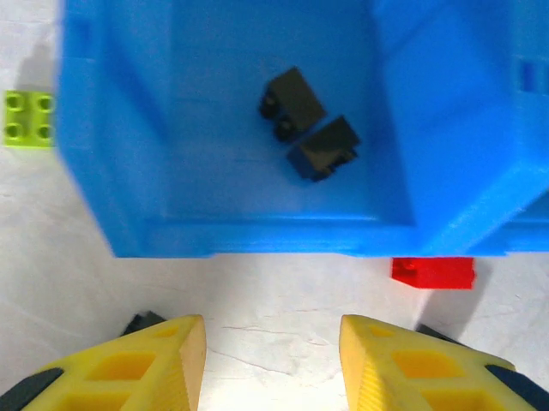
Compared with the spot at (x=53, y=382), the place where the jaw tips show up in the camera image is higher.
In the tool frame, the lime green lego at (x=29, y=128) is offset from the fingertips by 13.4 centimetres left, 3.0 centimetres up and 11.7 centimetres forward.
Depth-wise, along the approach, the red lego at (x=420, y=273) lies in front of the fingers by 9.3 centimetres.
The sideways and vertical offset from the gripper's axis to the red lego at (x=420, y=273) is 8.9 centimetres right and 5.1 centimetres down.
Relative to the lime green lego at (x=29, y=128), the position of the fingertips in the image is lower.
